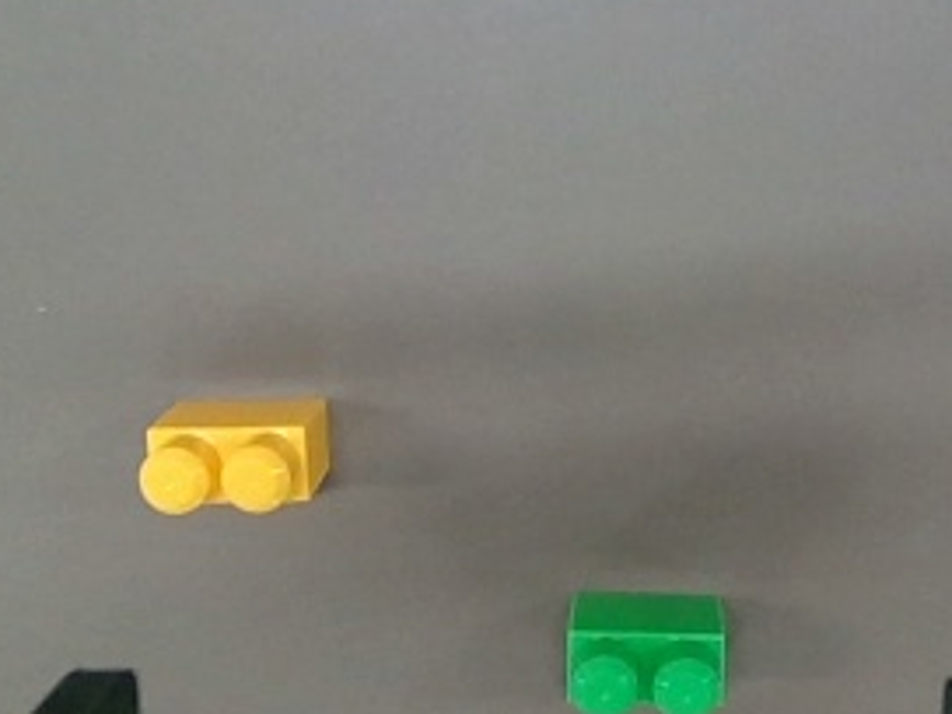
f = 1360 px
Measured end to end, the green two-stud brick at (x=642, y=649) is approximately 61 mm.
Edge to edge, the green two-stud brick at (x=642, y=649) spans 42 mm.
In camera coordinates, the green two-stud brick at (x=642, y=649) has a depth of 534 mm.
